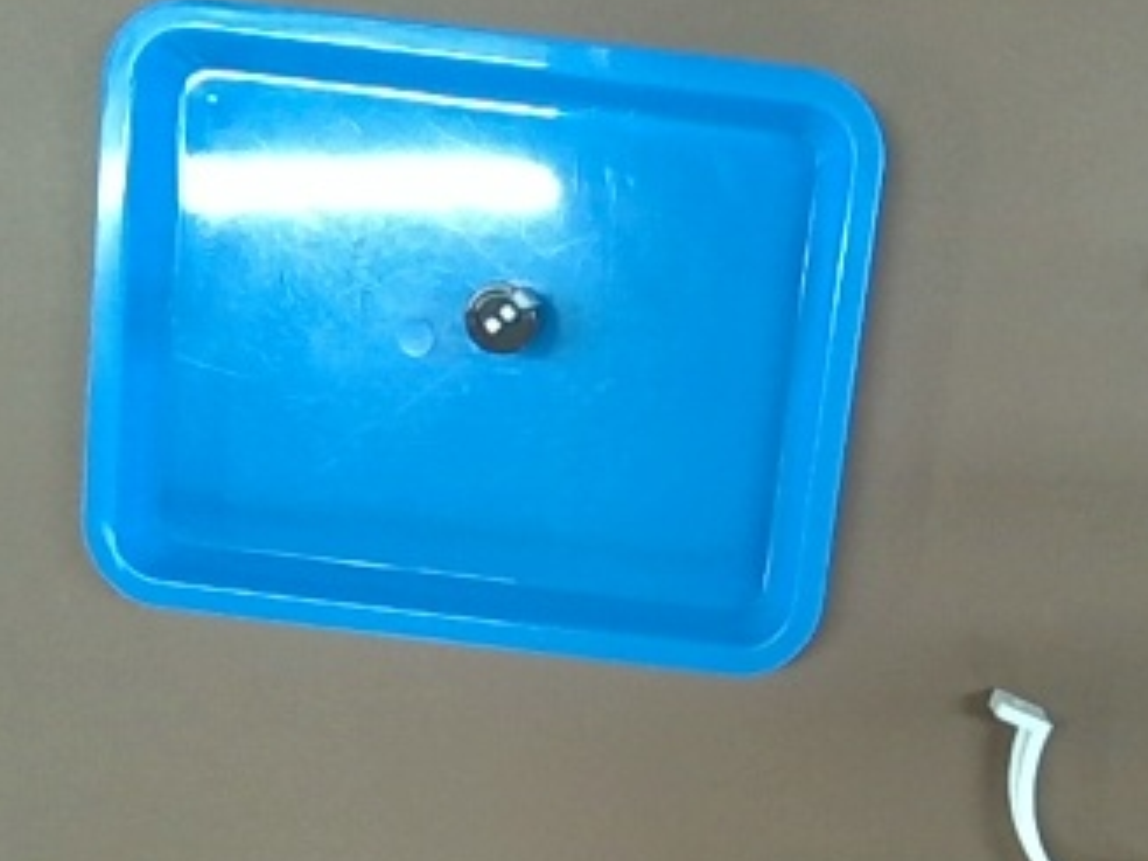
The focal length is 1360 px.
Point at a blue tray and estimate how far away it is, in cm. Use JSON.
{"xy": [316, 449], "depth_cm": 62.2}
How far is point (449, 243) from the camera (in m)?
0.61
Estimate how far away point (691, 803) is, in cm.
65.1
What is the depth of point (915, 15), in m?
0.59
